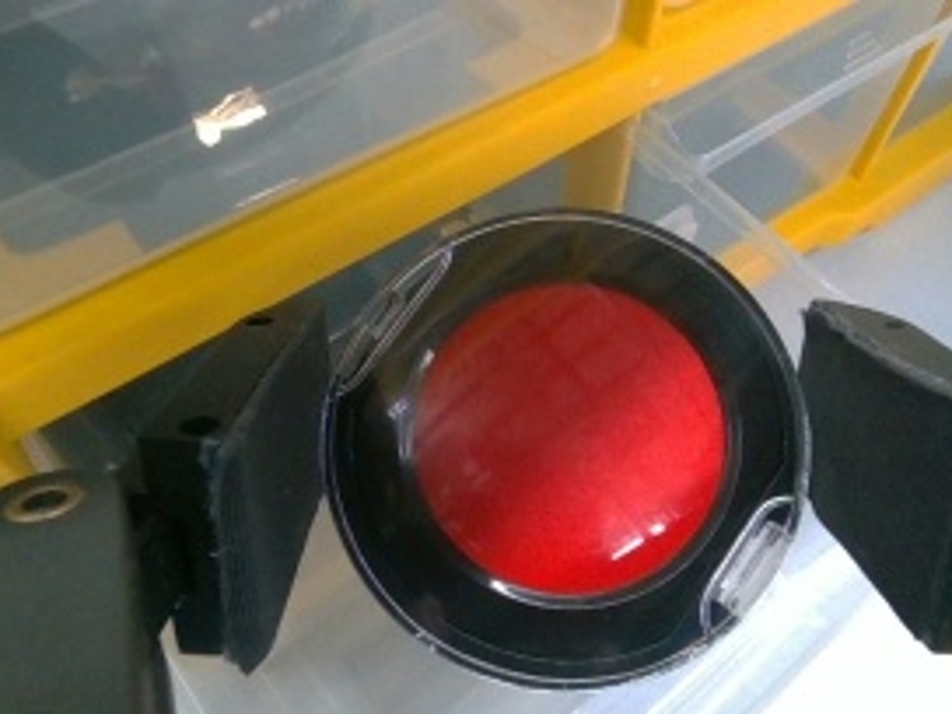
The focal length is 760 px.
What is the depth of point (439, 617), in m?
0.086
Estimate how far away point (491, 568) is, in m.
0.089
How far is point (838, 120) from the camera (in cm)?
22.3
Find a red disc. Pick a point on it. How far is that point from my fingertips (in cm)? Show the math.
Where the fingertips would meet: pixel (548, 387), depth ≈ 10.8 cm
Red disc: pixel (568, 439), depth ≈ 9.1 cm
Ahead = object depth − fingertip depth = 9.1 − 10.8 = -1.7 cm
Right of the fingertips ≈ 0.2 cm
Down from the fingertips ≈ 0.7 cm
Distance = √(ahead² + right² + down²) = √((-1.7)² + 0.2² + 0.7²) = 1.8 cm
